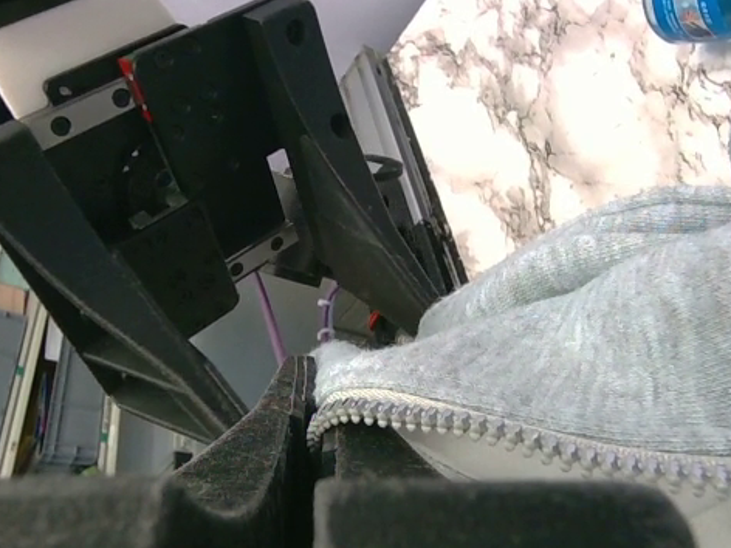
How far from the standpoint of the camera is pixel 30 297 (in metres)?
2.20

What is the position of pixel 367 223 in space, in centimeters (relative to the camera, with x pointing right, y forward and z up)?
(0.1, 19.7, 1.6)

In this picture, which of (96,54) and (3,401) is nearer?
(96,54)

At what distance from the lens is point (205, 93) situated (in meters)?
0.19

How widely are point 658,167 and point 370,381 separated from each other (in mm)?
305

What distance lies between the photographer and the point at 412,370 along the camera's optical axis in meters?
0.10

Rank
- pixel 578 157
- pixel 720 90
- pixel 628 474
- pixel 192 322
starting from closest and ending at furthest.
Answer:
pixel 628 474, pixel 192 322, pixel 720 90, pixel 578 157

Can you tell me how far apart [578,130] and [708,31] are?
109 millimetres

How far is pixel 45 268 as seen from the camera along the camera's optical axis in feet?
0.52

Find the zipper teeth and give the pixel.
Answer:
(530,443)

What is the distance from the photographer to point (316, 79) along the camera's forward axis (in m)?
0.20

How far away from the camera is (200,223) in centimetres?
20.9

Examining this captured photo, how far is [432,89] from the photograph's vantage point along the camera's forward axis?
1.861 feet

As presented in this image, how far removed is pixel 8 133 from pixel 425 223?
1.294ft

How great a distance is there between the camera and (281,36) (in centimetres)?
18.7

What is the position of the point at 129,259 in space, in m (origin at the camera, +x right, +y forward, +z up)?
(-0.077, 0.196, 0.005)

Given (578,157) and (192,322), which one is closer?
(192,322)
